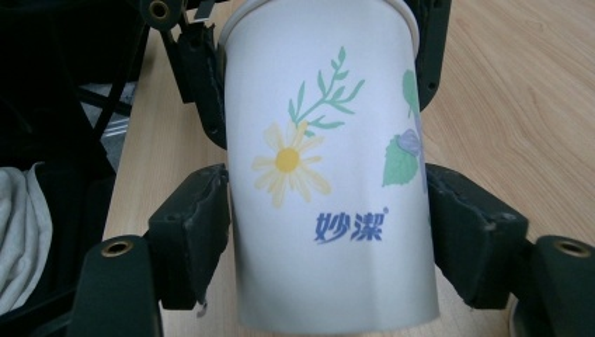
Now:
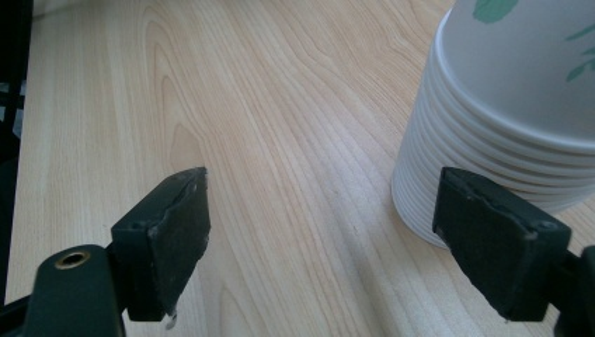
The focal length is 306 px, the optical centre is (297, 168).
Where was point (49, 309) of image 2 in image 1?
on the gripper
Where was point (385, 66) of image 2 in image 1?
[502, 168]
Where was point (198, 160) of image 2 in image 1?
hidden
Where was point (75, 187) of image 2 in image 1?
hidden
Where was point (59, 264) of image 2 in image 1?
on the gripper
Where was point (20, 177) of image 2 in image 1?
[111, 213]
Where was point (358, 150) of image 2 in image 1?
hidden
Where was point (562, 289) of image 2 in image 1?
on the gripper
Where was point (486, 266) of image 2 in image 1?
on the gripper
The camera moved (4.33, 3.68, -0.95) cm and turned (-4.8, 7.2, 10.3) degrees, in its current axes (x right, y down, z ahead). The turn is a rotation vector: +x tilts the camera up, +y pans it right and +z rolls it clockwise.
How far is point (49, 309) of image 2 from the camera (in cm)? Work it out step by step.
In image 1: it moves with the camera, so can't triangulate
Depth by eye ~ 5.1 cm
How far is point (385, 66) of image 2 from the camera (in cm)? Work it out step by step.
In image 1: (502, 168)
Lens distortion: small
Without the rotation = (502, 168) rotated by (4.8, -7.2, -10.3) degrees = (447, 112)
Disparity in x = 447 - 385 = 62 px
Pixels from centre = 447 - 297 = 150 px
Depth = (focal length * move right - pixels from centre * move ahead) / disparity = (306 * 4.33 - 150 * (-0.95)) / 62 = (1324.98 - (-142.5)) / 62 = 1467.48 / 62 = 23.7 cm
